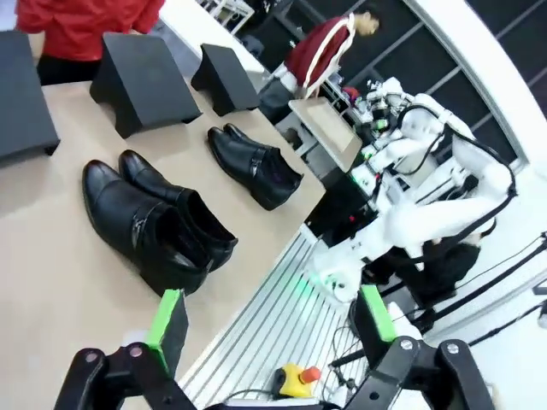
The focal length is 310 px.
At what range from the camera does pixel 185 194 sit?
0.477 meters

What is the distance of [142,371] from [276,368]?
69.6 centimetres

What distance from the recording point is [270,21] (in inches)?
182.14

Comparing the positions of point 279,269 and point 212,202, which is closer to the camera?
point 212,202

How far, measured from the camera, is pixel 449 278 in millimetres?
2195

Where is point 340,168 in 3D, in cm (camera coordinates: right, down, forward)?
(47.1, -28.7, 212.3)

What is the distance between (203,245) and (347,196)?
176.9cm

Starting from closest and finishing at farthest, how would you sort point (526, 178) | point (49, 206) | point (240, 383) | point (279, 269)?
1. point (49, 206)
2. point (240, 383)
3. point (279, 269)
4. point (526, 178)

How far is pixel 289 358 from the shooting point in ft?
2.425

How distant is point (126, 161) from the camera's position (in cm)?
50.1

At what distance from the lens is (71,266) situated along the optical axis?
0.361 m

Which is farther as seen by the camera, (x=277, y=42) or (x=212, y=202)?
(x=277, y=42)

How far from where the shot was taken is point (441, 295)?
2337 mm

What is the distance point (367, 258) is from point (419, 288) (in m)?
1.715

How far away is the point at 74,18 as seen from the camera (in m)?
0.487

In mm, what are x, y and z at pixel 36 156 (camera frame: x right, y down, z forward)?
(-385, -86, 396)

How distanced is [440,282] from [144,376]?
2.630 meters
